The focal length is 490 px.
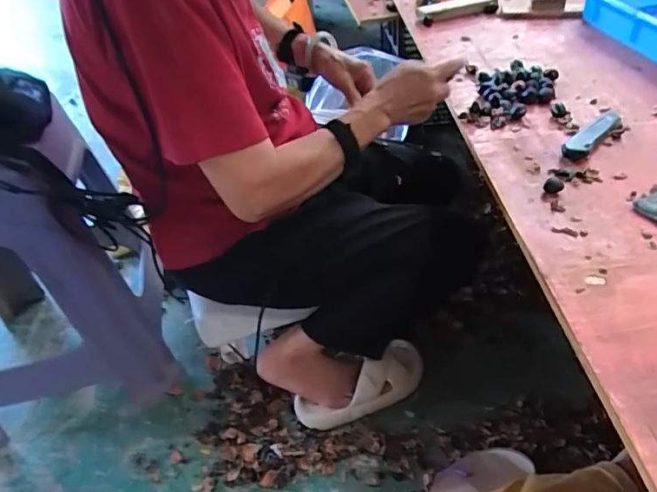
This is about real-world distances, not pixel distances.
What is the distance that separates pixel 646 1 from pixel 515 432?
3.095 feet

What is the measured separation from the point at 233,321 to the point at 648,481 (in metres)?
0.631

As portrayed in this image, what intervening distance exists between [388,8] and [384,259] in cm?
82.4

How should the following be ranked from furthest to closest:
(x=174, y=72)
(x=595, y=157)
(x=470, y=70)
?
(x=470, y=70) → (x=595, y=157) → (x=174, y=72)

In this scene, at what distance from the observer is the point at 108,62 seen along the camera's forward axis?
21.30 inches

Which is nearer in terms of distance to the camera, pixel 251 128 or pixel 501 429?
pixel 251 128

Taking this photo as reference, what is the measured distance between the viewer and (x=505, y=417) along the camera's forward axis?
794mm

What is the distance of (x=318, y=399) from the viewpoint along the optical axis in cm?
81.4

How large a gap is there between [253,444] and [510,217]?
54.4 centimetres

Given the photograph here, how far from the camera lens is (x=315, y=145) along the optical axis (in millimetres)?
620

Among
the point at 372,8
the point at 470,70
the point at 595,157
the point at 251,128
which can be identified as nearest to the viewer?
the point at 251,128

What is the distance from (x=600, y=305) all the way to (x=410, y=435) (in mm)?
446

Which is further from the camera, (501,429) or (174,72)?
(501,429)

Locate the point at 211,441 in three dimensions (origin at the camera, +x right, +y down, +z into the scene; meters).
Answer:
(-0.201, 0.337, 0.820)

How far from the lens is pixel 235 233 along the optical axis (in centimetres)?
72.2

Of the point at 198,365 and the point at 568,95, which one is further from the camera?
the point at 198,365

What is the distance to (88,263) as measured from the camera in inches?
28.79

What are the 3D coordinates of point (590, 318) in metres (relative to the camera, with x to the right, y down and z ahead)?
(0.249, 0.070, 0.449)

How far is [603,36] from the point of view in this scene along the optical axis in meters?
0.933

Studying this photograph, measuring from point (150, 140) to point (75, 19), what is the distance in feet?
0.448

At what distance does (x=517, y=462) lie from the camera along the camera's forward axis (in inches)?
27.59

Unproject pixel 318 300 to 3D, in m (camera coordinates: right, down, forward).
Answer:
(-0.016, 0.088, 0.768)

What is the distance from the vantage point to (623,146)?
67.1 cm
